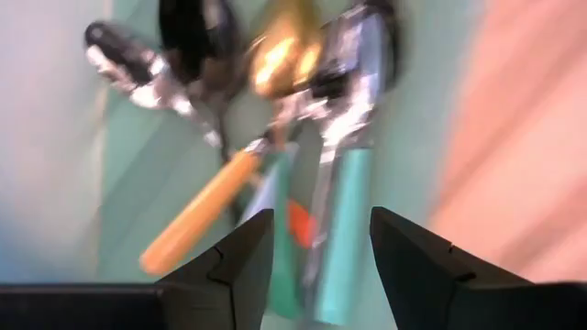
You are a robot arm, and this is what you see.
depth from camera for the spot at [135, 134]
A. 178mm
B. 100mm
A. 178mm
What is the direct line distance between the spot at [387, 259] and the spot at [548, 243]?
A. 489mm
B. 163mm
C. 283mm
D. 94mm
B. 163mm
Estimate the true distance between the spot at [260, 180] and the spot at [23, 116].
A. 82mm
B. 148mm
B. 148mm
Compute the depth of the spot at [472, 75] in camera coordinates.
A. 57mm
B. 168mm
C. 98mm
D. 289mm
B. 168mm
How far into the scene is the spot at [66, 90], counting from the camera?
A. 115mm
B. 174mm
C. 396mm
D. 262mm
B. 174mm
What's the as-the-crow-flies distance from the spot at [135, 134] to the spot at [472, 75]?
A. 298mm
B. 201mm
B. 201mm
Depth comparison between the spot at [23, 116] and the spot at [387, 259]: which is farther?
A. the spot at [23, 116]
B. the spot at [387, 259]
A. the spot at [23, 116]
